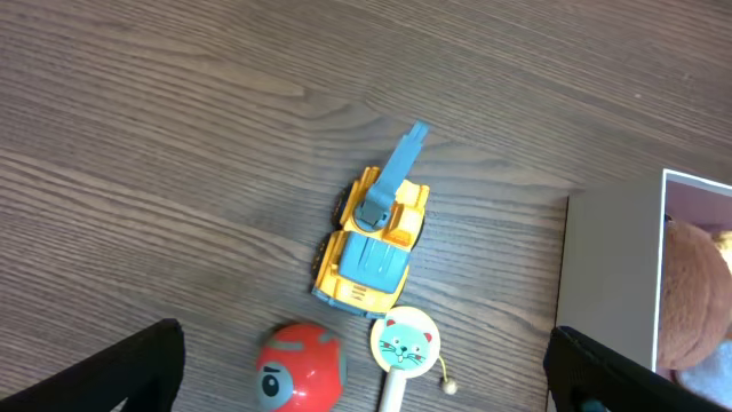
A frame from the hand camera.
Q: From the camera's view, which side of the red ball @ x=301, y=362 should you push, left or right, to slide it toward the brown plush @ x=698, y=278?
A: left
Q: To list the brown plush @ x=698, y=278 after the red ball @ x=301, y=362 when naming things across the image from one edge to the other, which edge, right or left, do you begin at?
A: left
